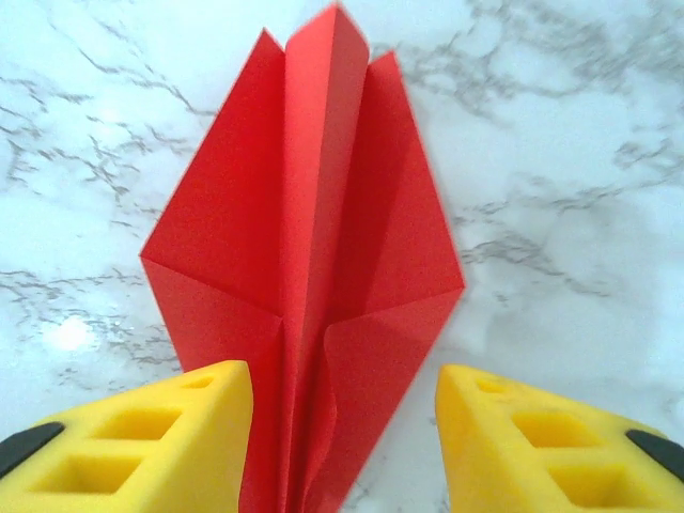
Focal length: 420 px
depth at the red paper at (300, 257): 142 mm
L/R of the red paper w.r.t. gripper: Left
